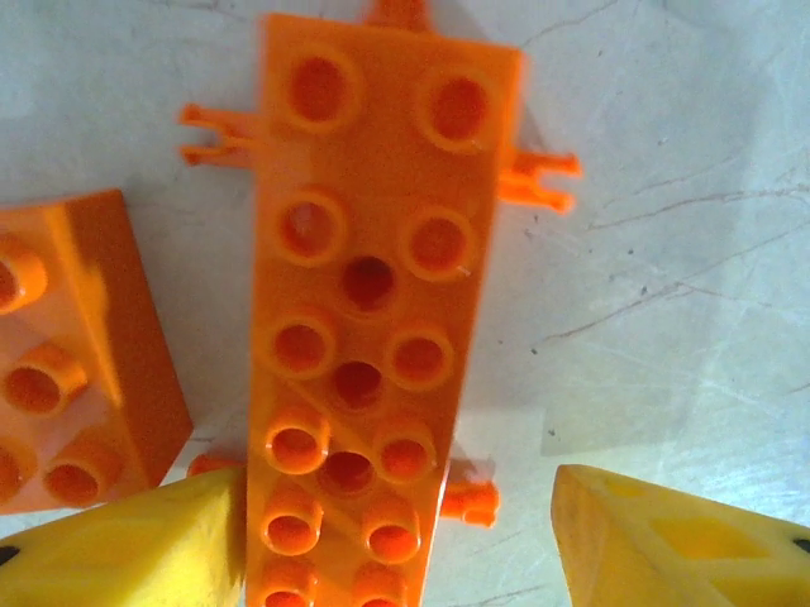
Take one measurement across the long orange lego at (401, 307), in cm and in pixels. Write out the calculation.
Physical size ≈ 7.5 cm
Endpoints: (360, 25), (434, 528)
Apparent size = √((434 − 360)² + (528 − 25)²) = 508 px
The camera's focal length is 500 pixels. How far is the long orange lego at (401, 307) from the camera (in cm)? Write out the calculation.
Distance from the camera = focal length × physical size ÷ apparent size = 500 × 7.5 ÷ 508 = 7.4 cm
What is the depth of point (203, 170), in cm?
8.0
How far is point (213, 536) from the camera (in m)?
0.074
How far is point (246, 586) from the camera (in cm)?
8.7
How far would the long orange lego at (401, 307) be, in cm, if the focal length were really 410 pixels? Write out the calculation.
Distance from the camera = focal length × physical size ÷ apparent size = 410 × 7.5 ÷ 508 = 6.1 cm
